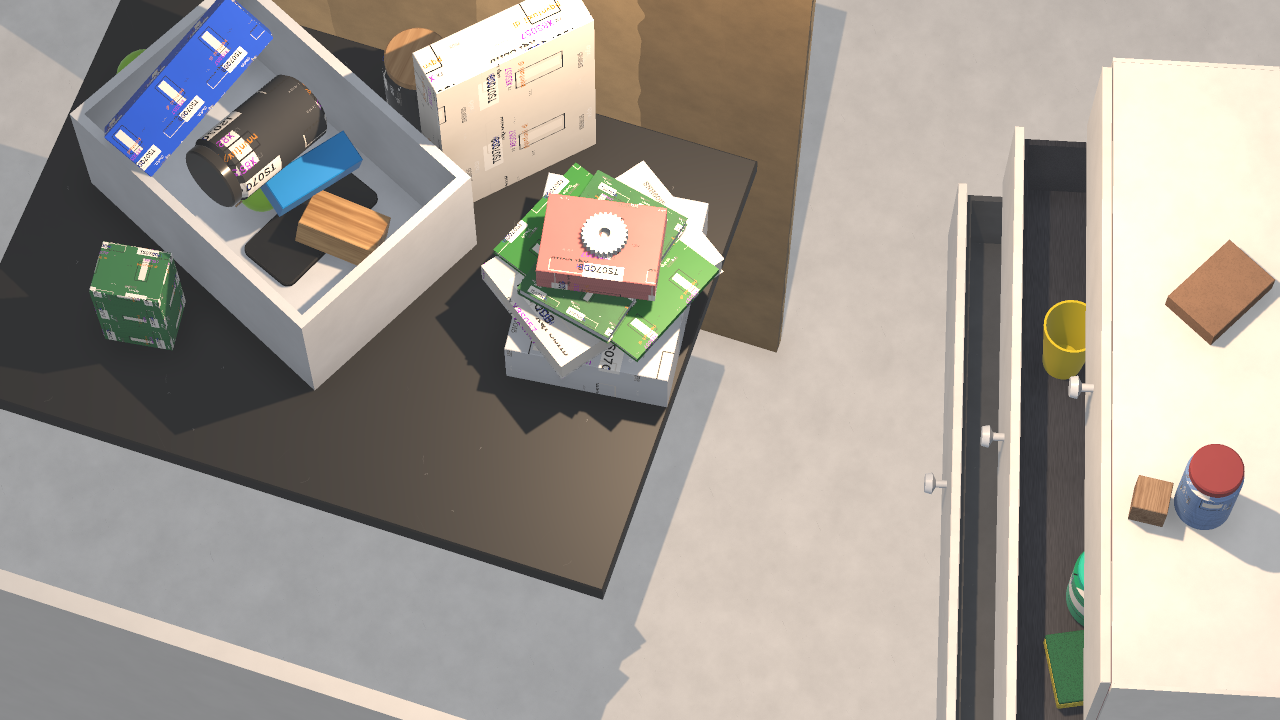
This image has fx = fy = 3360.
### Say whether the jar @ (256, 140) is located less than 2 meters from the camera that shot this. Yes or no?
No

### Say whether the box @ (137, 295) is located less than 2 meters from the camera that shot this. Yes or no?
No

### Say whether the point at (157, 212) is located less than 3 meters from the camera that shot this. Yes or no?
No

